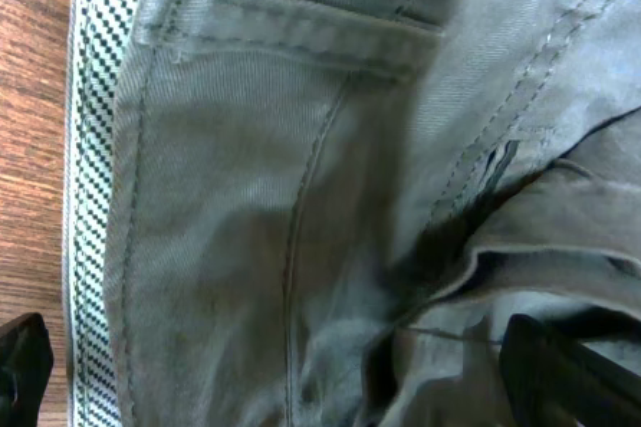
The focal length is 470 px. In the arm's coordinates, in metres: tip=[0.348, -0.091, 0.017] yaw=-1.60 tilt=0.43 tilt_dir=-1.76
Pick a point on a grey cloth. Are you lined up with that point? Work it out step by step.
Grey cloth: pixel (383, 56)
Spot straight below the gripper: (235, 266)
Gap right in the picture ≈ 0.036 m
Gap up in the picture ≈ 0.047 m
Picture right, in the arm's axes = (cos(yaw), sin(yaw)) = (cos(-1.60), sin(-1.60)) = (-0.029, -1.000)
Picture up, in the arm's axes = (-sin(yaw), cos(yaw)) = (1.000, -0.029)
Move = gap right * picture right + gap up * picture up = 0.036 * (-0.029, -1.000) + 0.047 * (1.000, -0.029) = (0.046, -0.037) m
New position = tip + move = (0.348, -0.091) + (0.046, -0.037) = (0.394, -0.128) m
Length of the move = sqrt(0.046^2 + (-0.037)^2) = 0.059 m
Lined up (within 0.02 m)? 0.059 >= 0.02, so no
